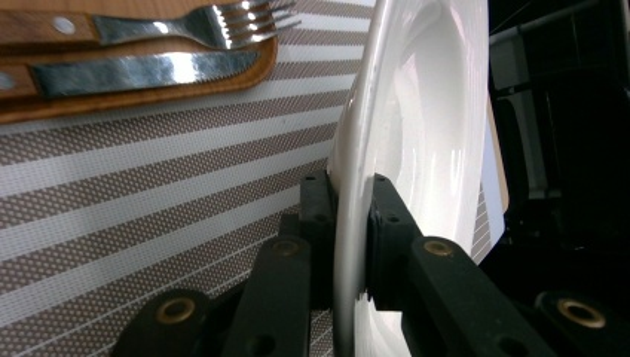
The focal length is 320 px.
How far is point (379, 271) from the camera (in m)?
0.075
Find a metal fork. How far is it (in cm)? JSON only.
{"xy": [226, 26], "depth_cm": 17.6}
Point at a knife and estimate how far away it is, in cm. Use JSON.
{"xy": [49, 81], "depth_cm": 12.3}
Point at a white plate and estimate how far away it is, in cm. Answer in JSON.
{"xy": [412, 124], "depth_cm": 16.1}
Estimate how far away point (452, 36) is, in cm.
16.1
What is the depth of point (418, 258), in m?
0.068
